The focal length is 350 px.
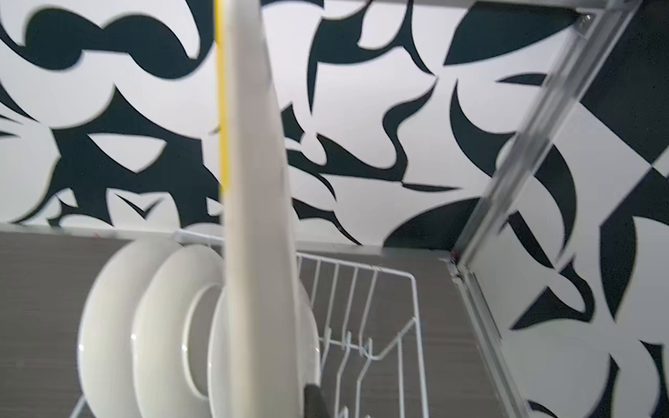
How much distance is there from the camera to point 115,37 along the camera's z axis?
0.42 meters

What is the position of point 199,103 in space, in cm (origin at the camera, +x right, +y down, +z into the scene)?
(-19.7, -14.2, 49.0)

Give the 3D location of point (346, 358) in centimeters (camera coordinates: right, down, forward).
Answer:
(1.3, 19.5, 50.6)

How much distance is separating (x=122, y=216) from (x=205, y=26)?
0.37 meters

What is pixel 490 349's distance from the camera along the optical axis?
596mm

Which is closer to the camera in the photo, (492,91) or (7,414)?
(7,414)

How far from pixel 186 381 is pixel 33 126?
441 mm

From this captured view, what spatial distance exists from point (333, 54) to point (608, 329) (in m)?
0.44

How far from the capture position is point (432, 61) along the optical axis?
487 mm

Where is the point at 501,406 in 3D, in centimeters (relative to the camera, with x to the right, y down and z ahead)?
(21.8, 24.6, 50.9)

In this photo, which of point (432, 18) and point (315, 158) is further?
point (315, 158)

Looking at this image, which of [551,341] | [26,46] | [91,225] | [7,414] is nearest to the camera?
[7,414]

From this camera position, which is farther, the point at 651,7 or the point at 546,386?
the point at 546,386

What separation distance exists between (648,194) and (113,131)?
0.67m

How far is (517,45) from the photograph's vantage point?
48.3 centimetres

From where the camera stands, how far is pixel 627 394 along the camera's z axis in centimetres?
42.2

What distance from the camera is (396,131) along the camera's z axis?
1.807 ft

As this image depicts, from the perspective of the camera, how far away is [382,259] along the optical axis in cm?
66.6

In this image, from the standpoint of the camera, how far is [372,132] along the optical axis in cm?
54.8

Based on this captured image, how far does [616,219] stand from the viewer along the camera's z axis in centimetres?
44.1

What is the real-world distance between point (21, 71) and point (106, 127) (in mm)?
121

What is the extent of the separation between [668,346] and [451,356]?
232 millimetres

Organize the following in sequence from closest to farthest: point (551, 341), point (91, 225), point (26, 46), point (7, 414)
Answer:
point (7, 414) → point (26, 46) → point (551, 341) → point (91, 225)
